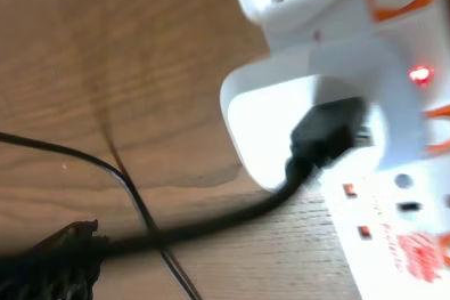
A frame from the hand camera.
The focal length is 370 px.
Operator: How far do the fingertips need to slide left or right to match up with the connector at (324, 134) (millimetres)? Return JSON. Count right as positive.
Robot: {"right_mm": 14}
